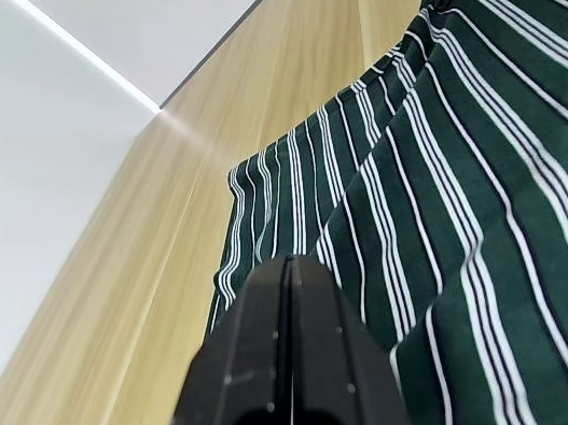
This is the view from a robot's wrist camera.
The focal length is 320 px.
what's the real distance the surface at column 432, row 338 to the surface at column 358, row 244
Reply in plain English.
Going straight from the surface at column 432, row 338 to the surface at column 358, row 244 covers 6.7 cm.
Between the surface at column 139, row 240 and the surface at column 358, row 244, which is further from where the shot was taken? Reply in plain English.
Between the surface at column 358, row 244 and the surface at column 139, row 240, the more distant from the lens is the surface at column 139, row 240.
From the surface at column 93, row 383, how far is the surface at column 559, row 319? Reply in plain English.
Measured point to point, the surface at column 93, row 383 and the surface at column 559, row 319 are 36.9 cm apart.
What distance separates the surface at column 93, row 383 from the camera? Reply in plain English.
The depth at the surface at column 93, row 383 is 31.1 cm.
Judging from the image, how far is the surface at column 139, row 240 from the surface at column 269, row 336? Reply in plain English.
The actual distance between the surface at column 139, row 240 and the surface at column 269, row 336 is close to 43.0 cm.
